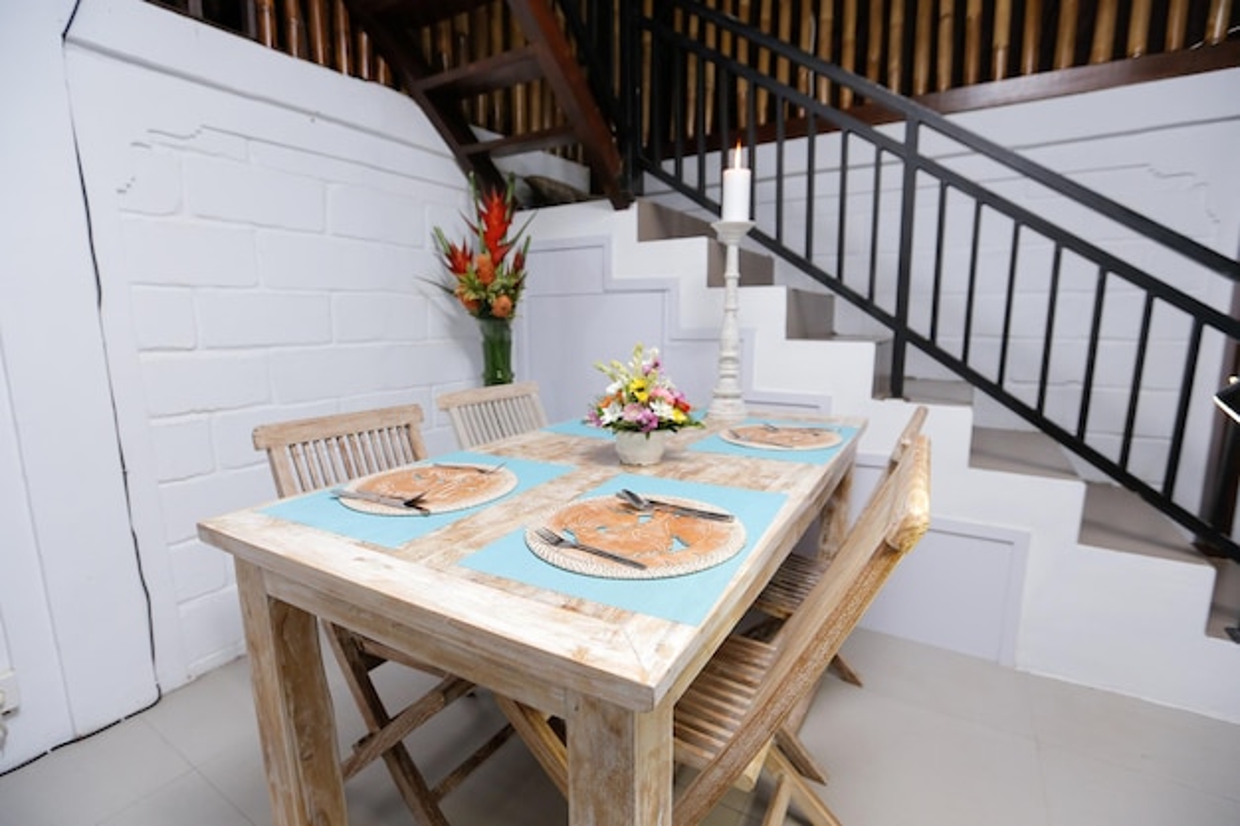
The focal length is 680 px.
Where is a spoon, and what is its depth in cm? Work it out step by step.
Pixel: (668, 508)
Edges: (617, 496), (731, 519)
Apparent span = √((731 − 617)² + (519 − 496)²) = 116 px
Physical span ≈ 18.8 cm
Distance = focal length × physical span ÷ apparent span = 680 × 18.8 ÷ 116 = 110.2 cm
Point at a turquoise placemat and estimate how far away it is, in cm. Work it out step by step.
Pixel: (646, 589)
Edges: (464, 565), (765, 529)
Apparent span = √((765 − 464)² + (565 − 529)²) = 303 px
Physical span ≈ 38.6 cm
Distance = focal length × physical span ÷ apparent span = 680 × 38.6 ÷ 303 = 86.6 cm
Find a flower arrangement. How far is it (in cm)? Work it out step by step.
Pixel: (488, 256)
Edges: (482, 317), (510, 175)
Apparent span = √((510 − 482)² + (317 − 175)²) = 145 px
Physical span ≈ 47.7 cm
Distance = focal length × physical span ÷ apparent span = 680 × 47.7 ÷ 145 = 223.7 cm
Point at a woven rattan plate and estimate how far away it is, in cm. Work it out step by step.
Pixel: (638, 539)
Edges: (525, 537), (743, 541)
Apparent span = √((743 − 525)² + (541 − 537)²) = 218 px
Physical span ≈ 31.3 cm
Distance = focal length × physical span ÷ apparent span = 680 × 31.3 ÷ 218 = 97.6 cm
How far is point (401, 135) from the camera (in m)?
2.227
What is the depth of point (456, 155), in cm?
240.7
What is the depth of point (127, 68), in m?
1.582
